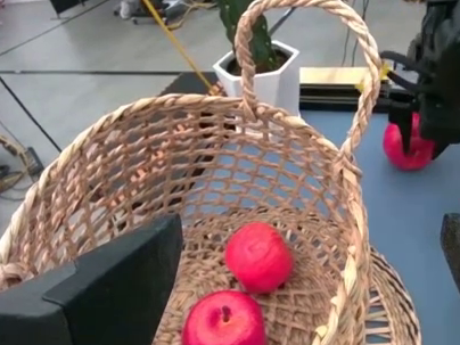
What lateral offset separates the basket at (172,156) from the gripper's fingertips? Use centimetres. Just about 13.2 centimetres to the left.
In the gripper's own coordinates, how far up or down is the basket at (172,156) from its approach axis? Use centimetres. It's 7.1 centimetres down.
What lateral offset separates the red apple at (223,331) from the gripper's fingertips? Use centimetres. Just about 6.0 centimetres to the left.
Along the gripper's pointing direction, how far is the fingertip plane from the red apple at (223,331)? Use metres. Around 0.155 metres forward.
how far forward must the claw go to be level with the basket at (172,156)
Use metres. 0.293 metres or so.
